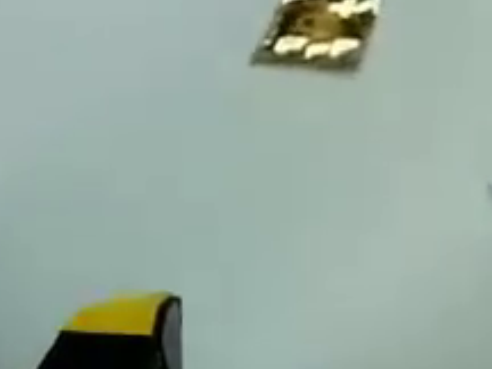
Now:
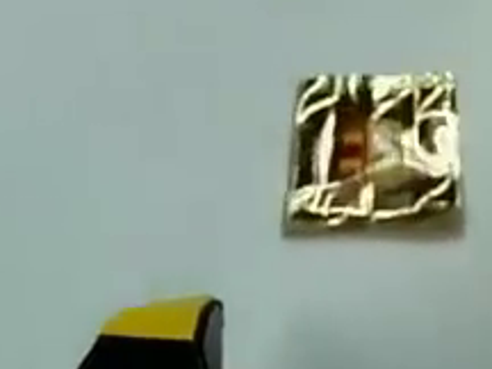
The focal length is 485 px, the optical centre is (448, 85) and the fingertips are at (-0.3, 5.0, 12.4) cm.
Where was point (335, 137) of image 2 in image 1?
[300, 14]
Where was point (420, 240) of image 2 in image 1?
[332, 74]
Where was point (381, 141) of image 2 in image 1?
[327, 20]
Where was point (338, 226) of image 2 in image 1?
[285, 61]
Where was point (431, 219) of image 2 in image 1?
[342, 64]
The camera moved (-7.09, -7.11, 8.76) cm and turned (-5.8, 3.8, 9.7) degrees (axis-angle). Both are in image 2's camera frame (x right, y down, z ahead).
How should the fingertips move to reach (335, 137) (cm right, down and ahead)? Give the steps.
Same point in image 1: (300, 14)
Lens distortion: small
With the camera's turn undone = (300, 14) rotated by (5.8, -3.8, -9.7) degrees = (247, -9)
Disparity in y = -9 - 137 = -146 px
Pixels from centre = -9 - 85 = -94 px
Depth = (focal length · move down - pixels from centre · move ahead) / disparity = (485 · (-7.11) - (-94) · 8.76) / (-146) = (-3448.35 - (-823.44)) / (-146) = -2624.91 / (-146) = 18.0 cm
Right of the camera = (x - centre x) · depth / focal length = (335 - 448) · 18.0 / 485 = -4.2 cm
Down from the camera = (y - centre y) · depth / focal length = (137 - 85) · 18.0 / 485 = 1.9 cm
Offset = (right, down, depth) - fingertips = (-4.2, 1.9, 18.0) - (-0.3, 5.0, 12.4) = (-3.9, -3.1, 5.6) cm
Between the fingers? no
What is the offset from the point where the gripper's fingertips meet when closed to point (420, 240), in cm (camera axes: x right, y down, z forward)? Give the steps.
Same point in image 1: (332, 74)
Lens distortion: small
With the camera's turn undone = (332, 74) rotated by (5.8, -3.8, -9.7) degrees = (292, 47)
Disparity in y = 47 - 240 = -193 px
Pixels from centre = 47 - 85 = -38 px
Depth = (focal length · move down - pixels from centre · move ahead) / disparity = (485 · (-7.11) - (-38) · 8.76) / (-193) = (-3448.35 - (-332.88)) / (-193) = -3115.47 / (-193) = 16.1 cm
Right of the camera ≈ -1.0 cm
Down from the camera ≈ 5.4 cm
Offset = (right, down, depth) - fingertips = (-1.0, 5.4, 16.1) - (-0.3, 5.0, 12.4) = (-0.7, 0.4, 3.7) cm
Between the fingers? no
